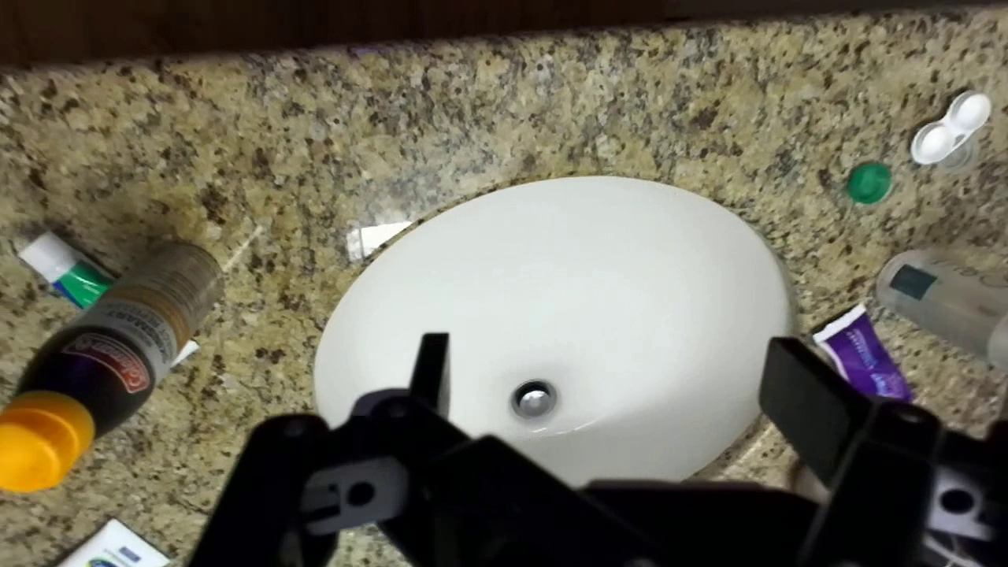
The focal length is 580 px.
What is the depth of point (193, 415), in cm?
44.6
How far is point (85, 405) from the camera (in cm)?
24.6
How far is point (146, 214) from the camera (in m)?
0.387
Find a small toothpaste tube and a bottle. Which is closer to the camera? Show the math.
Small toothpaste tube: pixel (53, 258), depth ~ 36.6 cm
Bottle: pixel (99, 365), depth ~ 26.2 cm
Comparison: 26.2 < 36.6
Closer: bottle
